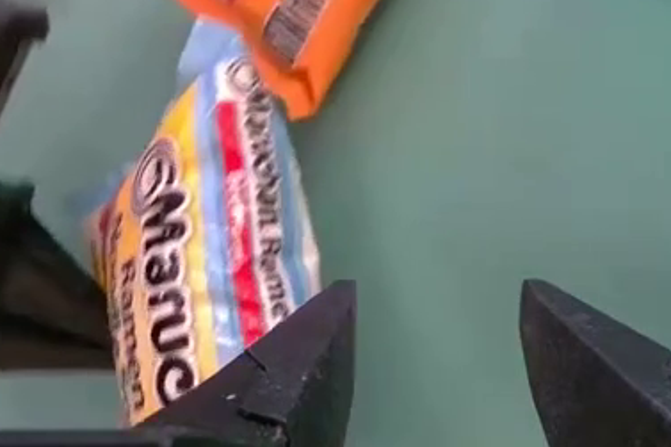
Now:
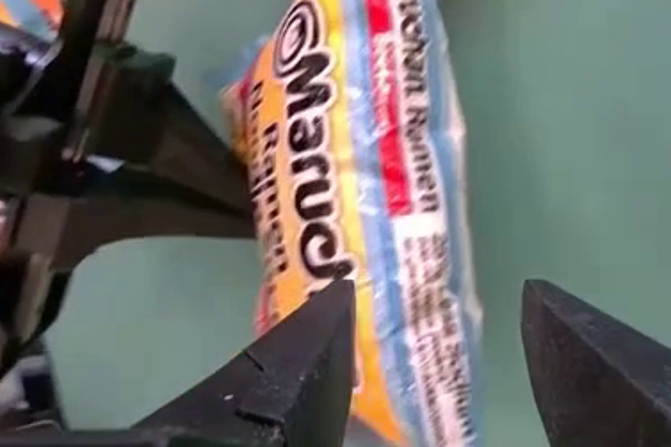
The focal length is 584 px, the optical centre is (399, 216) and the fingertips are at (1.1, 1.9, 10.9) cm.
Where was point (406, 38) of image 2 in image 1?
[259, 174]
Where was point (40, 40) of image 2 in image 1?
out of view
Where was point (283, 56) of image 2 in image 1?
[142, 192]
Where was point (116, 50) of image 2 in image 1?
out of view
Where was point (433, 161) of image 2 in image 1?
[286, 288]
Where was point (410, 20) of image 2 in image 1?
[262, 158]
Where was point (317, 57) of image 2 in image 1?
[172, 197]
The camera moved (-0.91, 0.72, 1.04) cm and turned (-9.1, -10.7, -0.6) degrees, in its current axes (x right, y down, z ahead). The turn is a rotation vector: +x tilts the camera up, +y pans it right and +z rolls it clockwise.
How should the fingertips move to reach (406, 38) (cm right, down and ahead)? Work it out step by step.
Same point in image 1: (259, 174)
Lens distortion: small
With the camera's turn undone = (259, 174) rotated by (9.1, 10.7, 0.6) degrees = (370, 80)
Parallax in y = 80 - 38 = 42 px
Pixels from centre = 80 - 216 = -136 px
Depth = (focal length * move down - pixels from centre * move ahead) / parallax = (584 * 0.72 - (-136) * 1.04) / 42 = (420.48 - (-141.44)) / 42 = 561.92 / 42 = 13.4 cm
Right of the camera = (x - centre x) * depth / focal length = (406 - 399) * 13.4 / 584 = 0.2 cm
Down from the camera = (y - centre y) * depth / focal length = (38 - 216) * 13.4 / 584 = -4.1 cm
Offset = (right, down, depth) - fingertips = (0.2, -4.1, 13.4) - (1.1, 1.9, 10.9) = (-0.9, -6.0, 2.5) cm
Between the fingers? no
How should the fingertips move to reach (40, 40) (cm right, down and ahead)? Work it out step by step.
Same point in image 1: out of view, so can't triangulate
Estimated depth: about 18.4 cm
Right of the camera: about -11.5 cm
Down from the camera: about -5.6 cm
Offset = (right, down, depth) - fingertips = (-11.5, -5.6, 18.4) - (1.1, 1.9, 10.9) = (-12.6, -7.5, 7.5) cm
Between the fingers? no
